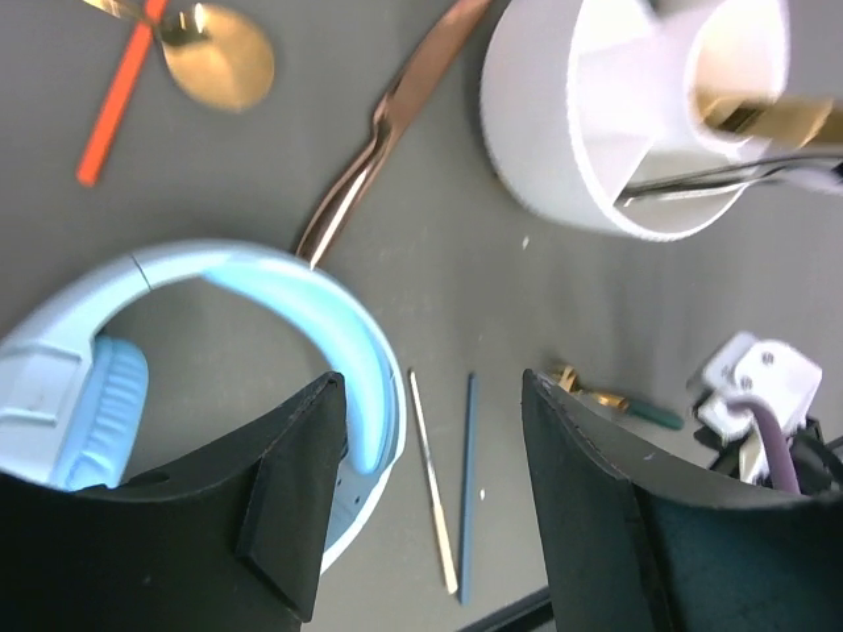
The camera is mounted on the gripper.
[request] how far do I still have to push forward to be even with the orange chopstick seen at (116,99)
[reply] Roughly 13.1cm ahead of the tips.
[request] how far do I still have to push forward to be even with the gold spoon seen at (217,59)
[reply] Roughly 14.1cm ahead of the tips.
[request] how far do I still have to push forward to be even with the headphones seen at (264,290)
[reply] Roughly 7.7cm ahead of the tips.
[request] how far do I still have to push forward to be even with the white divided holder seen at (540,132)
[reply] Roughly 14.1cm ahead of the tips.
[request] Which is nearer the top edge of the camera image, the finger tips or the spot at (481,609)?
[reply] The finger tips are nearer the top of the camera image than the spot at (481,609).
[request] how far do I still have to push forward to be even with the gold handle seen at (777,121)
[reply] Roughly 12.7cm ahead of the tips.
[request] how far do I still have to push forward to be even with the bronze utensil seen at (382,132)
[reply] Roughly 17.4cm ahead of the tips.
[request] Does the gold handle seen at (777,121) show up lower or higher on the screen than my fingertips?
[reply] The gold handle seen at (777,121) is higher in the photo.
